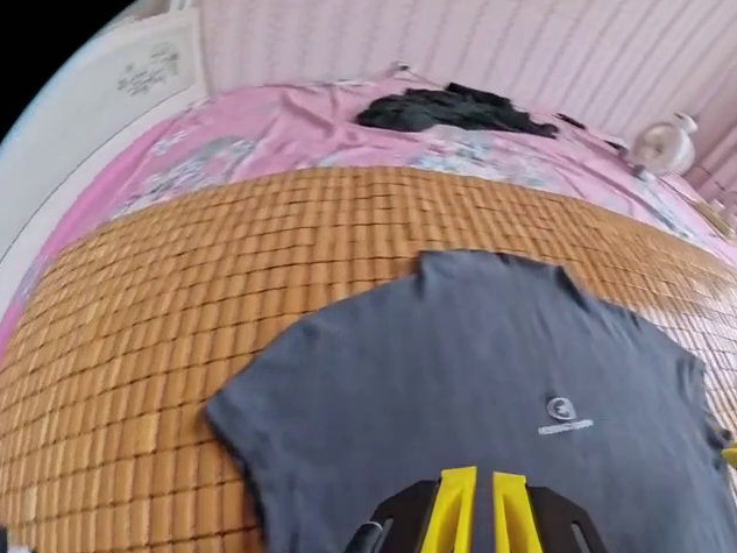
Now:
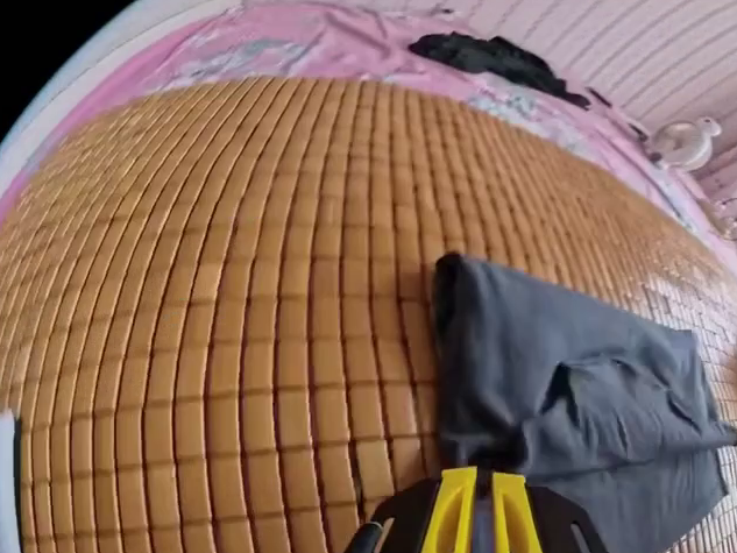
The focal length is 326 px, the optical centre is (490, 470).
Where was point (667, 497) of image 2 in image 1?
out of view
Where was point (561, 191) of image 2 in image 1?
[511, 237]
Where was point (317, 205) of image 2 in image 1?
[232, 335]
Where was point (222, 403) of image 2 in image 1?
[164, 547]
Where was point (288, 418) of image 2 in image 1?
out of view
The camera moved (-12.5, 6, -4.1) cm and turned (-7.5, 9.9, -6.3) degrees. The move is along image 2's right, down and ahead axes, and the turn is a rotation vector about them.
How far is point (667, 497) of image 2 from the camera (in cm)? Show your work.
In image 1: out of view, so can't triangulate
Depth by eye ≈ 42.0 cm
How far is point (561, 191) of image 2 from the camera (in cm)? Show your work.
In image 1: (511, 237)
Lens distortion: too large to triangulate
Depth by eye ≈ 45.6 cm
